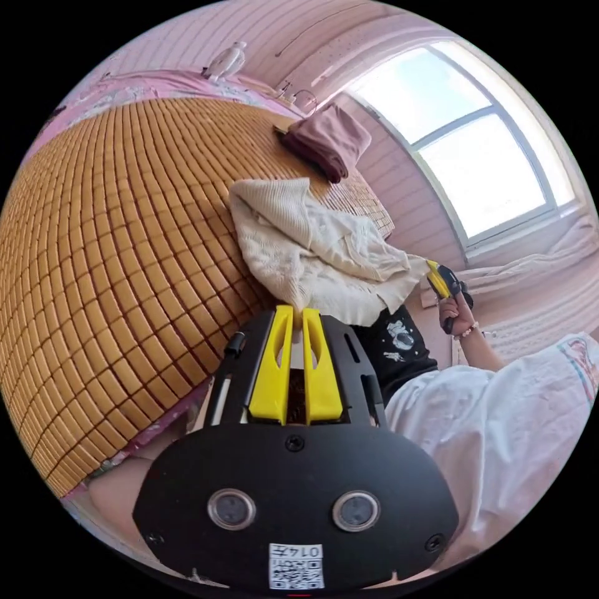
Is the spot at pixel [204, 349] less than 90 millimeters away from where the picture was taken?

Nope

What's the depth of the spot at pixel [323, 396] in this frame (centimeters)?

Looks like 6.6 centimeters.

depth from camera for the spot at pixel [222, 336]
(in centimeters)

The camera is 20.3 centimeters from the spot at pixel [222, 336].

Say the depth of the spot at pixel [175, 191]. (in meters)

0.201 meters or so.

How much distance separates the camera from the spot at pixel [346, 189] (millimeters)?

It's about 593 millimeters away.

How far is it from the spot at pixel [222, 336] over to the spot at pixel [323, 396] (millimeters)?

Best guess: 174 millimeters.

